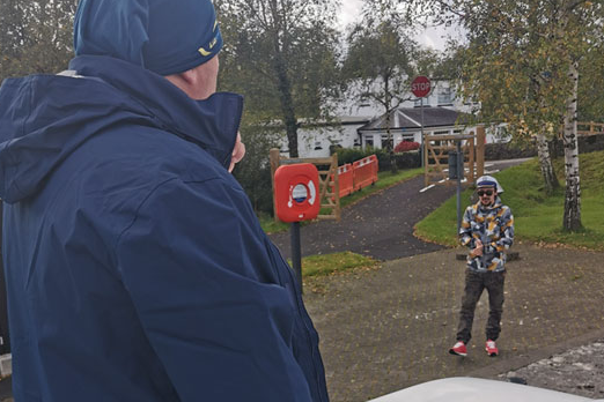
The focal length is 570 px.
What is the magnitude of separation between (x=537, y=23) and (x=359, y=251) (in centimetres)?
655

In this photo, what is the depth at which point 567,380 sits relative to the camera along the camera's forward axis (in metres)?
4.80

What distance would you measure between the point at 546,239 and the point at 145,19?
44.2 feet

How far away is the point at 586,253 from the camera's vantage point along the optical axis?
1181 cm

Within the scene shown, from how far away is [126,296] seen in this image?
901 millimetres

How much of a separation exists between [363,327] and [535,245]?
6524mm

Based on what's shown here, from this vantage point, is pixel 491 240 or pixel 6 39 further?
pixel 6 39

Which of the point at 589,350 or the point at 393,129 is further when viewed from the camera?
the point at 393,129

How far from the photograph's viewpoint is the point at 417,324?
8074mm

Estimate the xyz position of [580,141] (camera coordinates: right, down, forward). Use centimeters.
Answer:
(1109, -238, 2254)

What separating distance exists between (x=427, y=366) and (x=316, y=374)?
5.74m

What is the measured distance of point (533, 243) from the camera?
1306 centimetres

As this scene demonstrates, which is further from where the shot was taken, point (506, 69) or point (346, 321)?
point (506, 69)

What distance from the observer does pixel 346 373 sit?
6385 millimetres

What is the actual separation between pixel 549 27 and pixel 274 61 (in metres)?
12.0

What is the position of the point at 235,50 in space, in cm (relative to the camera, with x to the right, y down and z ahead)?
(-246, -559, 2107)

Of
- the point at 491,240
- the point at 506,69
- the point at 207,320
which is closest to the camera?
the point at 207,320

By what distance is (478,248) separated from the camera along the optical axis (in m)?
6.46

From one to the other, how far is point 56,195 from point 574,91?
1394 centimetres

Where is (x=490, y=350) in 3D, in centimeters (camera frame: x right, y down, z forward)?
(218, 174, 663)

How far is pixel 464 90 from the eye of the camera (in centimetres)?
1203

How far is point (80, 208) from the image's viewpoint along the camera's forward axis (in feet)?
2.96

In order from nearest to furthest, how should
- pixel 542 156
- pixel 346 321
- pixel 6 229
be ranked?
pixel 6 229 < pixel 346 321 < pixel 542 156
